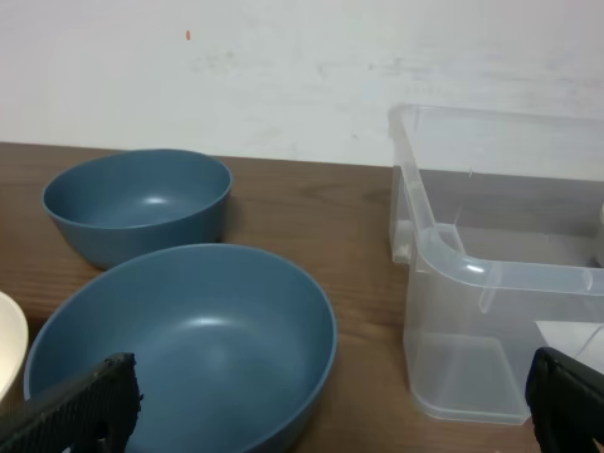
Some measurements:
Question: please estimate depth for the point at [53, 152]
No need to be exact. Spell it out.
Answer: sixty-one centimetres

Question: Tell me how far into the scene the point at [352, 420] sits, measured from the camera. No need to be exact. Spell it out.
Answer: twenty-six centimetres

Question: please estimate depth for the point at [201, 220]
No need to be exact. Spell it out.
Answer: thirty-seven centimetres

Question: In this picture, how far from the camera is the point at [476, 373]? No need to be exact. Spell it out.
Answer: twenty-three centimetres

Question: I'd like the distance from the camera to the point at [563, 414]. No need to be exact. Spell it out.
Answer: eight centimetres

